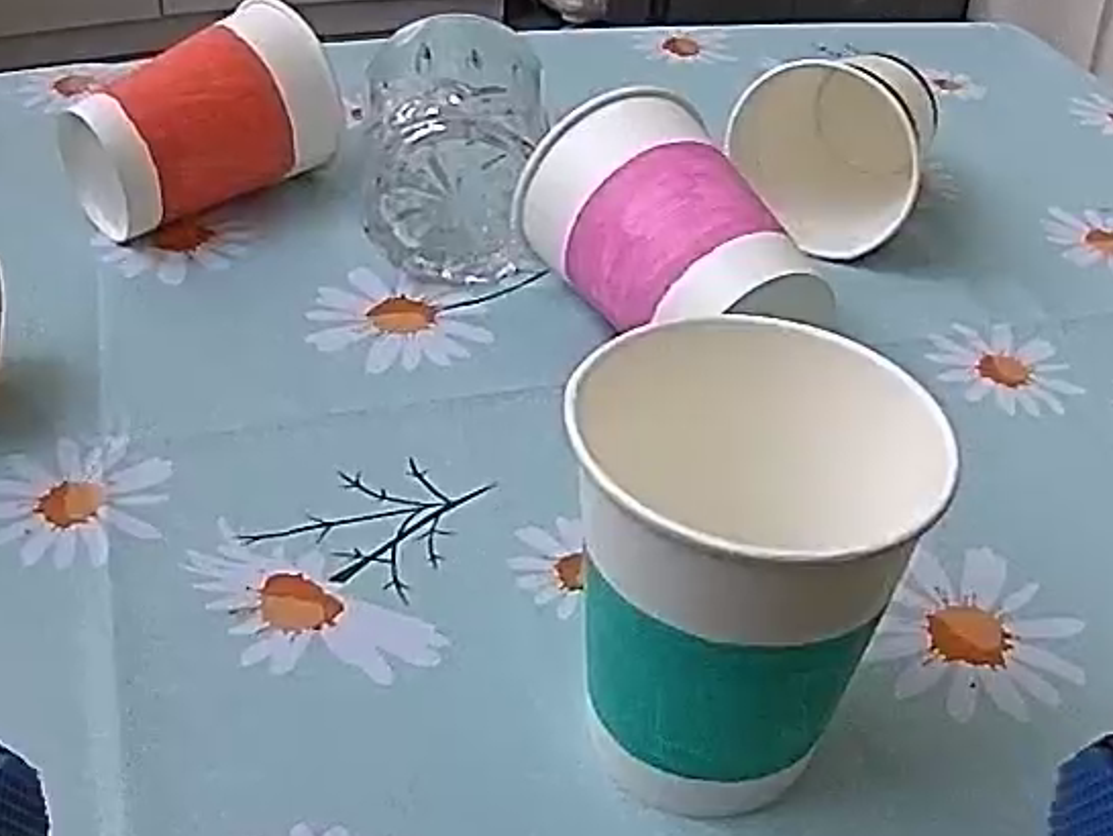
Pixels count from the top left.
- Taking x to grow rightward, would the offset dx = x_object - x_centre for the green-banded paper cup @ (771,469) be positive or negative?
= positive
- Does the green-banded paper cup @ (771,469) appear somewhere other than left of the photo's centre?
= yes
